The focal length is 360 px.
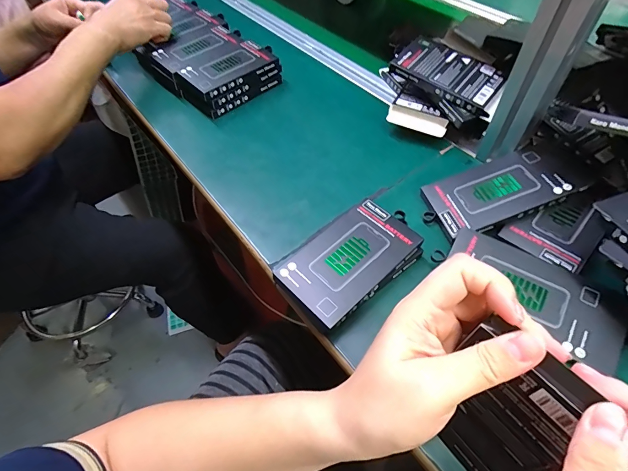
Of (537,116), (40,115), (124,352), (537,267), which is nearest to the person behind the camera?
(537,267)

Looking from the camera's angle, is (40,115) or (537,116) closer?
(537,116)

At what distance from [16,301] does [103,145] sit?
0.359 metres

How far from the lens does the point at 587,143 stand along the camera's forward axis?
1.258 feet

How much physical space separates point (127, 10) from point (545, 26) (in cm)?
53.9

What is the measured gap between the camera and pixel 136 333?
1065 millimetres

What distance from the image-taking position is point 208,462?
23.7cm

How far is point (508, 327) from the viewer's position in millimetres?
183

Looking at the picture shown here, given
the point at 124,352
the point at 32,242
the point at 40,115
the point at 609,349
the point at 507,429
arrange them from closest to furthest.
the point at 507,429, the point at 609,349, the point at 40,115, the point at 32,242, the point at 124,352

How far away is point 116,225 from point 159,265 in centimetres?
11.4

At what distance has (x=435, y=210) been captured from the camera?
396mm

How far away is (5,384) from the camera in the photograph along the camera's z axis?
0.962m

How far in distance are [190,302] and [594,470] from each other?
74.1 centimetres

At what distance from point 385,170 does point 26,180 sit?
0.612 m

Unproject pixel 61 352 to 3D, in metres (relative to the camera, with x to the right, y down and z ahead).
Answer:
(-0.711, 0.329, 1.012)

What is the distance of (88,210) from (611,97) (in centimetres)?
84.1

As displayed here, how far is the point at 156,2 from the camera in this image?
20.92 inches

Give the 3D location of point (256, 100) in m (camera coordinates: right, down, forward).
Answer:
(-0.089, -0.206, 0.550)

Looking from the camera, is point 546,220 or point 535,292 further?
point 546,220

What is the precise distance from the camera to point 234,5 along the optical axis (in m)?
0.724

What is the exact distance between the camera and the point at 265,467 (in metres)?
0.231

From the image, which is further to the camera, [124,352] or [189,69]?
[124,352]

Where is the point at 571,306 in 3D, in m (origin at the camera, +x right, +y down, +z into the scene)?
(0.227, 0.063, 0.317)
